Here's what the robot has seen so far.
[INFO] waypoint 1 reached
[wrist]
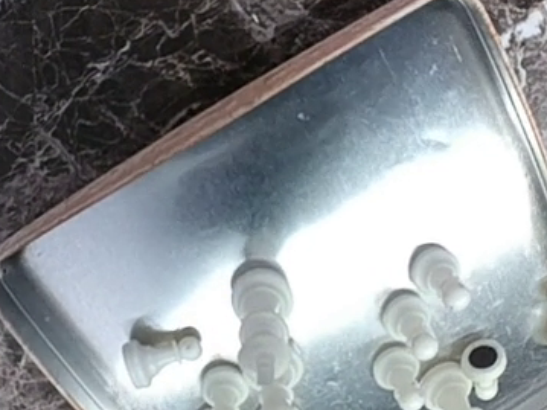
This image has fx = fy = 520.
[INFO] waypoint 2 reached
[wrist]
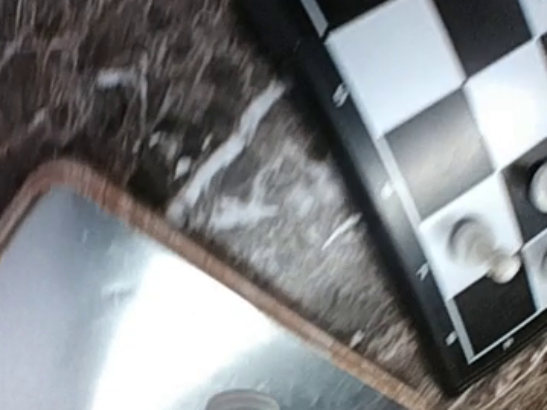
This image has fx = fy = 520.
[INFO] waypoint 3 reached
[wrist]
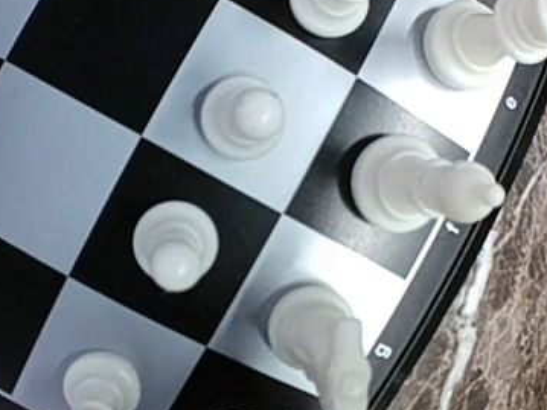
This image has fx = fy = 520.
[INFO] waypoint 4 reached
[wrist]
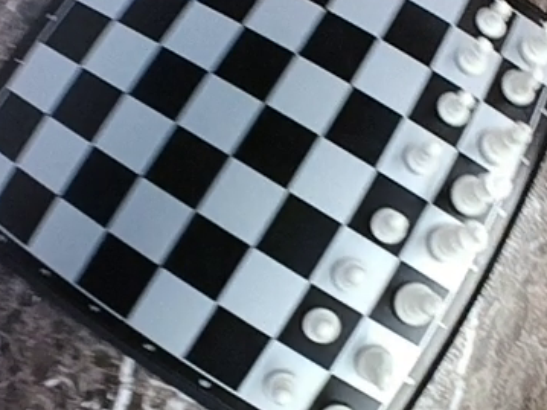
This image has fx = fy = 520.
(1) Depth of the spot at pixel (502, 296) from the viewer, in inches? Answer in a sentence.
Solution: The spot at pixel (502, 296) has a depth from the camera of 10.3in.
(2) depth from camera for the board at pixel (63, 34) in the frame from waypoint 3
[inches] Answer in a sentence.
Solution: The board at pixel (63, 34) in the frame from waypoint 3 has a depth from the camera of 3.6in.
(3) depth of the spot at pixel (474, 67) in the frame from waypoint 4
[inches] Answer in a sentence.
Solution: The range from the camera to the spot at pixel (474, 67) in the frame from waypoint 4 is 10.2in.
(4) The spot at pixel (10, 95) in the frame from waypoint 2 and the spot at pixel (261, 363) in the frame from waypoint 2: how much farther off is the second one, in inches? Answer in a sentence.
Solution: From the camera, the spot at pixel (261, 363) in the frame from waypoint 2 is more distant than the spot at pixel (10, 95) in the frame from waypoint 2 by 1.6in.
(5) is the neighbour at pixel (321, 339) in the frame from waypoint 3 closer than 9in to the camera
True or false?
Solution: true
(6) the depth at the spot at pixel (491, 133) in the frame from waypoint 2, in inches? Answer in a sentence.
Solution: Measured from the camera, the spot at pixel (491, 133) in the frame from waypoint 2 is 6.0in away.
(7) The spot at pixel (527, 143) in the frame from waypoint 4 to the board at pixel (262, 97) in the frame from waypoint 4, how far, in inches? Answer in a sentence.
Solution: distance from the spot at pixel (527, 143) in the frame from waypoint 4 to the board at pixel (262, 97) in the frame from waypoint 4 is roughly 5.6in
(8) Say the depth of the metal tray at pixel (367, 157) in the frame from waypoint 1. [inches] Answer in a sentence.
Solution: The depth of the metal tray at pixel (367, 157) in the frame from waypoint 1 is 5.9in.
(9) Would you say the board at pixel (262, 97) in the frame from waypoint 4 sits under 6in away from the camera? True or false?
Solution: false
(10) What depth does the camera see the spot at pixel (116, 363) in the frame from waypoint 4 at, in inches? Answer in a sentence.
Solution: From the lens, the spot at pixel (116, 363) in the frame from waypoint 4 is about 10.0in away.
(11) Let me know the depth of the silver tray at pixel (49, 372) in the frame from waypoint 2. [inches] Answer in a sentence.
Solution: The image puts the silver tray at pixel (49, 372) in the frame from waypoint 2 at a depth of 6.4in.
